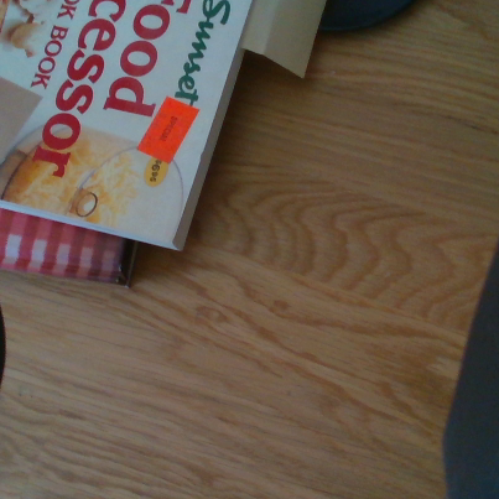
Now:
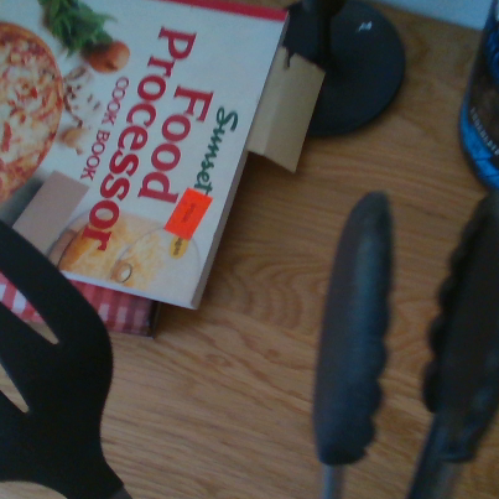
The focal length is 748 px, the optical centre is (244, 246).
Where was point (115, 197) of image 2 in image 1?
[75, 109]
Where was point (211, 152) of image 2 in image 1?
[196, 52]
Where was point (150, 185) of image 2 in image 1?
[119, 93]
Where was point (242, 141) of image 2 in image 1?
[235, 37]
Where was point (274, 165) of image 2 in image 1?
[277, 68]
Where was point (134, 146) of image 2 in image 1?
[98, 45]
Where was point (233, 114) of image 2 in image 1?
[224, 3]
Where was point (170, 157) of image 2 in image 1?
[144, 59]
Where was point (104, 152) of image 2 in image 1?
[61, 54]
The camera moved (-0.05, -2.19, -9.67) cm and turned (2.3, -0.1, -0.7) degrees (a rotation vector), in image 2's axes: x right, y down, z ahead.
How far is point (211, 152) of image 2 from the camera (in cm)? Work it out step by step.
In image 1: (196, 52)
Lens distortion: small
Corrected for the turn = (196, 52) rotated by (-2.3, 0.1, 0.7) degrees = (200, 83)
Shift in y = 83 - 152 = -69 px
Pixels from centre = 83 - 246 = -163 px
Depth = (focal length * move down - pixels from centre * move ahead) / shift = (748 * (-2.19) - (-163) * (-9.67)) / (-69) = (-1638.12 - 1576.21) / (-69) = -3214.33 / (-69) = 46.6 cm
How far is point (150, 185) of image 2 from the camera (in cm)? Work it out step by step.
In image 1: (119, 93)
Lens distortion: small
Corrected for the turn = (119, 93) rotated by (-2.3, 0.1, 0.7) degrees = (123, 123)
Shift in y = 123 - 185 = -62 px
Pixels from centre = 123 - 246 = -123 px
Depth = (focal length * move down - pixels from centre * move ahead) / shift = (748 * (-2.19) - (-123) * (-9.67)) / (-62) = (-1638.12 - 1189.41) / (-62) = -2827.53 / (-62) = 45.6 cm
